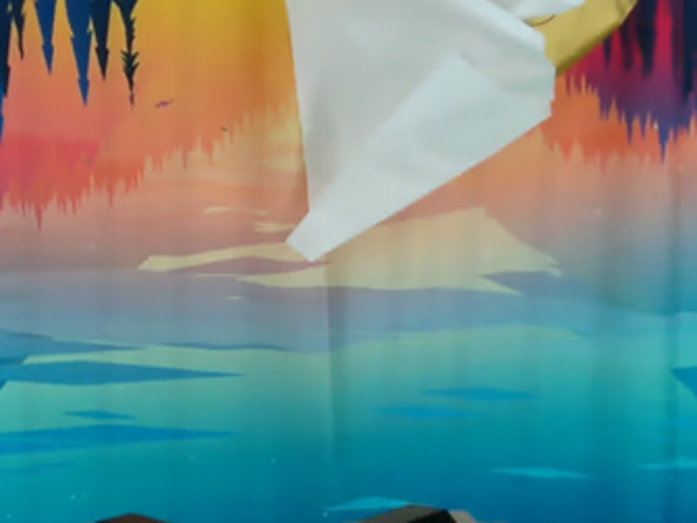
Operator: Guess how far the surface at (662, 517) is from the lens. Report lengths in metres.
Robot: 0.564
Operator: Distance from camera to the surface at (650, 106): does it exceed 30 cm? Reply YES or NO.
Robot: YES
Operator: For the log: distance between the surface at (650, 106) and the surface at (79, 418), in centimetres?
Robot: 35.4
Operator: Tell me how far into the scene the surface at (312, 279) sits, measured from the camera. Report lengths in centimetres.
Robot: 51.0
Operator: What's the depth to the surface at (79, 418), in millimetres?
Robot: 500
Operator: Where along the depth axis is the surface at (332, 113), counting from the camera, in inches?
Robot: 18.7
